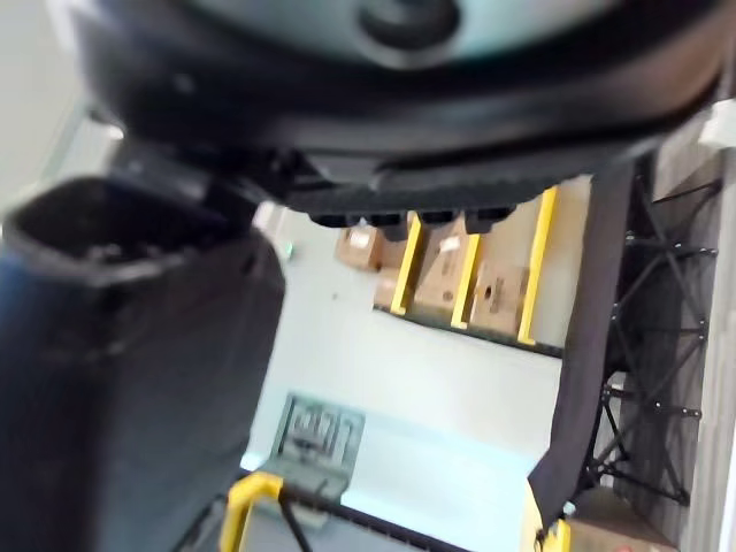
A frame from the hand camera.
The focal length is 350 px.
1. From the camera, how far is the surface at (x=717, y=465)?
3.8 ft.
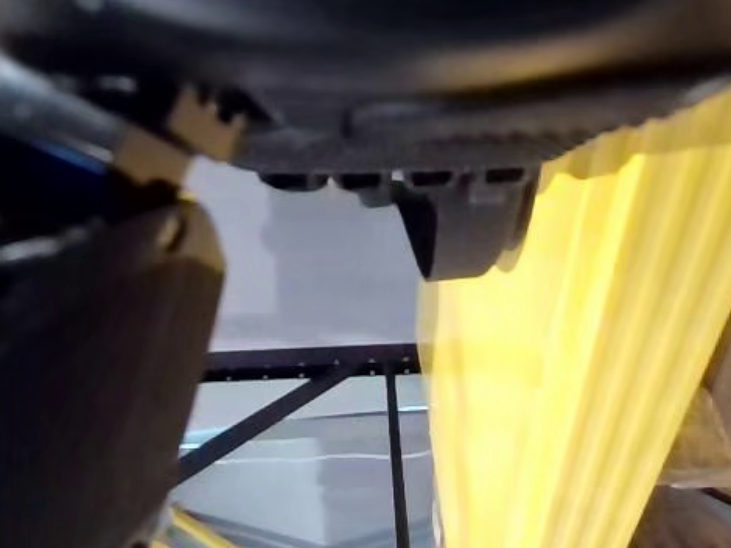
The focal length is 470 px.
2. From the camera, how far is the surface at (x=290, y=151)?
0.2 ft.
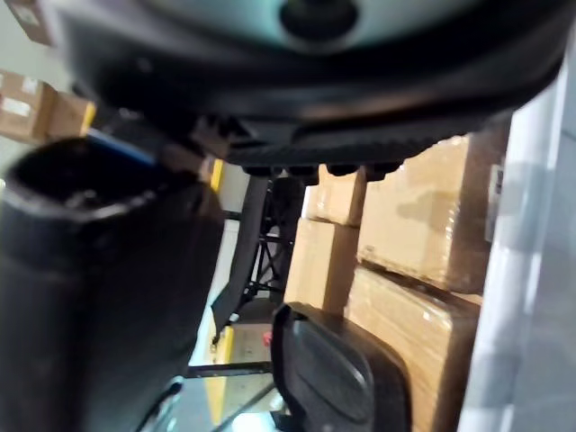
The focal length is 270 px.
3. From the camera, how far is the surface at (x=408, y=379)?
0.9 ft.
